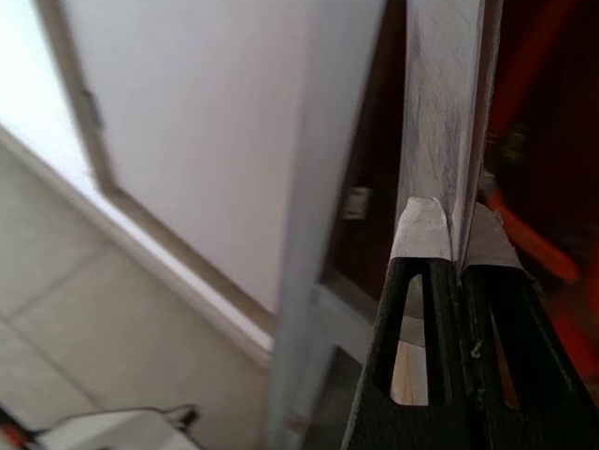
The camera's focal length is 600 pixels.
the spot at pixel (x=311, y=442) observed depth (cm): 81
larger camera distance the spot at pixel (x=63, y=370) or the spot at pixel (x=13, y=165): spot at pixel (x=13, y=165)
distance from camera to the spot at pixel (x=577, y=103) (cm): 40
